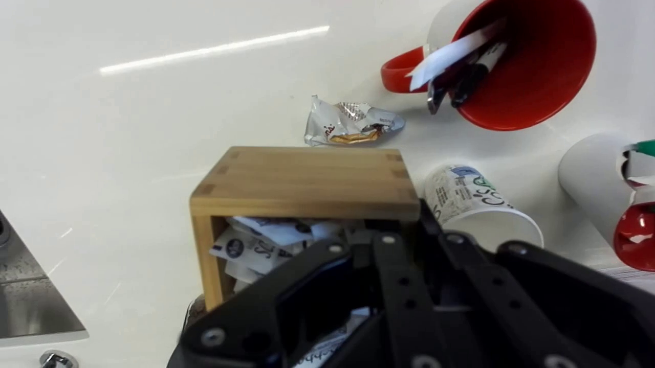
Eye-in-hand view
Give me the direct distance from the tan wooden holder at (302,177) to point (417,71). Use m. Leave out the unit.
0.090

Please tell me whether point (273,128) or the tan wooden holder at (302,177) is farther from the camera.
point (273,128)

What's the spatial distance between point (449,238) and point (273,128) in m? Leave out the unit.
0.281

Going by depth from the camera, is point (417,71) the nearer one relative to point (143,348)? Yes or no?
yes

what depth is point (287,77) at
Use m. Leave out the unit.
0.354

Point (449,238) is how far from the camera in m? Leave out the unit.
0.128

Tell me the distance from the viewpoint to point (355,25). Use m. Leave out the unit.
0.329

